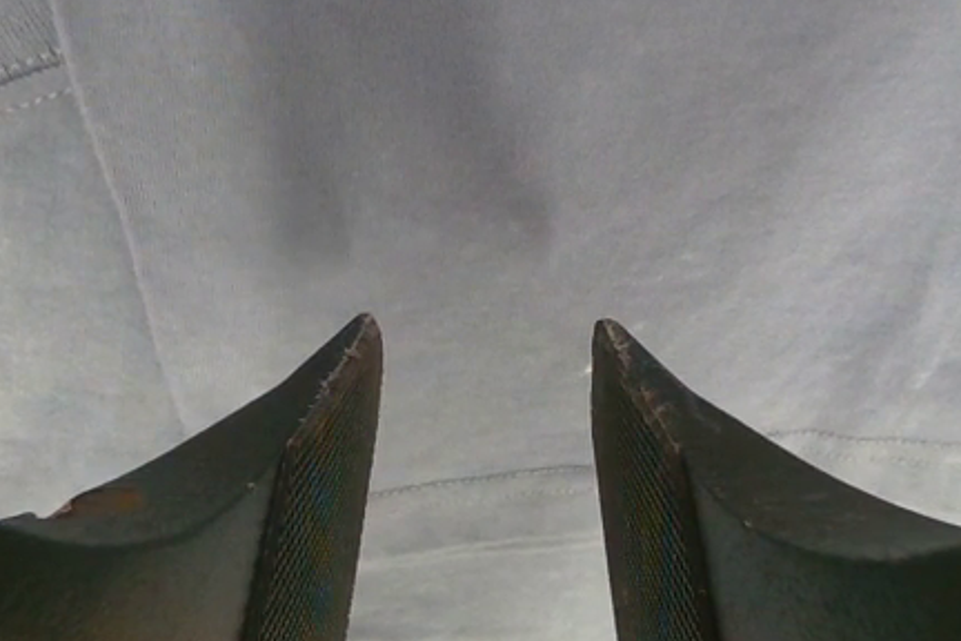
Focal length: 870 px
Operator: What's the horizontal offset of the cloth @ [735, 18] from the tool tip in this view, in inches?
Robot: I'd say 1.7 in to the right.
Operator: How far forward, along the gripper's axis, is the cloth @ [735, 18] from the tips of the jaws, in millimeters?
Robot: 46 mm forward.
